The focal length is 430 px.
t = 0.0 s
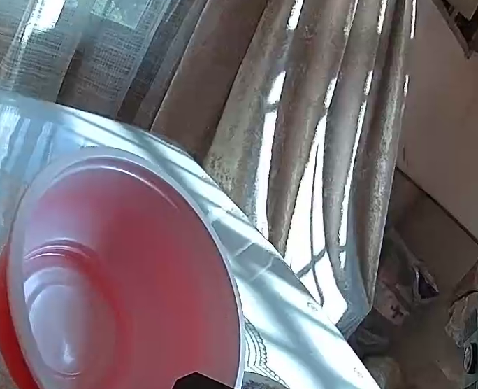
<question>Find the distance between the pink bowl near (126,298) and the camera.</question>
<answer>roughly 17.5 cm</answer>
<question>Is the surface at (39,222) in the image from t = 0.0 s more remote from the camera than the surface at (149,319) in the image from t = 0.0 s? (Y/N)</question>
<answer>N</answer>
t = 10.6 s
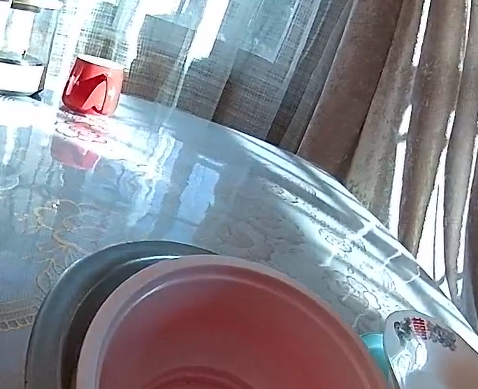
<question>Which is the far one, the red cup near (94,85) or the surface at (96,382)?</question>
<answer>the red cup near (94,85)</answer>
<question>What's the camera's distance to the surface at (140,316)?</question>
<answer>roughly 13.2 cm</answer>
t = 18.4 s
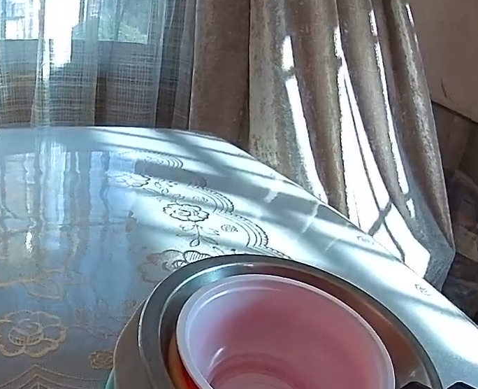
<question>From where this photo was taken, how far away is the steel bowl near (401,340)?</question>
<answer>roughly 25.0 cm</answer>
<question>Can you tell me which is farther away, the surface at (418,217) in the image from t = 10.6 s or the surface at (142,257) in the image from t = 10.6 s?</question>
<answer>the surface at (418,217) in the image from t = 10.6 s</answer>
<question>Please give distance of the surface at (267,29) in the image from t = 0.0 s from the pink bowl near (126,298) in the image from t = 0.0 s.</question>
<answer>roughly 100.3 cm</answer>
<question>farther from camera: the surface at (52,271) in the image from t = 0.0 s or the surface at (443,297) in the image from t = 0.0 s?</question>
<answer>the surface at (443,297) in the image from t = 0.0 s</answer>
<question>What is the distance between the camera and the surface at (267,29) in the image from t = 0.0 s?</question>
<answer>roughly 105.0 cm</answer>
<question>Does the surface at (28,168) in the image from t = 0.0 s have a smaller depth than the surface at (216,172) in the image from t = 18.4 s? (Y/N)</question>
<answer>Y</answer>
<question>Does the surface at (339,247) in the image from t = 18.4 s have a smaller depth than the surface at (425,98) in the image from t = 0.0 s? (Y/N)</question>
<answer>Y</answer>
